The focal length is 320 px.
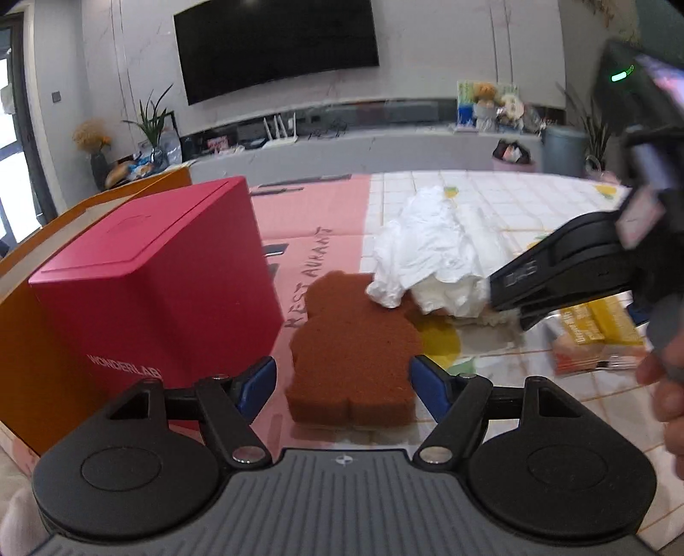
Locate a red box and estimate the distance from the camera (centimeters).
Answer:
[158, 291], 11.0 centimeters

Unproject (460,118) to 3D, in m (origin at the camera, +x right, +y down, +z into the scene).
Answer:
(0.663, -0.945, 1.541)

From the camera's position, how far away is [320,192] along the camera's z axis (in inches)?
19.03

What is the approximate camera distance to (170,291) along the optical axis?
0.117 metres

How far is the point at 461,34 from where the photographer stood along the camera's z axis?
49.60 inches

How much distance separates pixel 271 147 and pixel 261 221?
4.468ft

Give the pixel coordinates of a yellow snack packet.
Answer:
(599, 334)

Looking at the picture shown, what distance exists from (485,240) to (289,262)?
0.187 m

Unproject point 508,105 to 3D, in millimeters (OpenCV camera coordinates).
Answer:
(914, -999, 1388)

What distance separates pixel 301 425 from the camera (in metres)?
0.166

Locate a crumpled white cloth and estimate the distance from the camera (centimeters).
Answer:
(432, 252), 19.3 centimeters

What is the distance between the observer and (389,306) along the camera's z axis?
19.0cm

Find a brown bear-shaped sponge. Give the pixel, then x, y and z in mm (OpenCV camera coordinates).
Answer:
(355,342), at (7, 31, 173)

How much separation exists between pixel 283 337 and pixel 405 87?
1.762 m

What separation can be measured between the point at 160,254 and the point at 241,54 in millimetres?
1898

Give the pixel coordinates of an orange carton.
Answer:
(43, 342)

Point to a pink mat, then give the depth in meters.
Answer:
[308, 214], 0.413 meters

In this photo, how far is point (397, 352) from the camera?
164 millimetres

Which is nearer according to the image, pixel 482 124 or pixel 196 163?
pixel 482 124

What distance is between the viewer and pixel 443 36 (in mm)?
1290

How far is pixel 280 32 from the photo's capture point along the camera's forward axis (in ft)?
4.297

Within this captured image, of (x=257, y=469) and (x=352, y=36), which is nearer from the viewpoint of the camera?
(x=257, y=469)

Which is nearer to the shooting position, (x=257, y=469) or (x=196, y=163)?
(x=257, y=469)
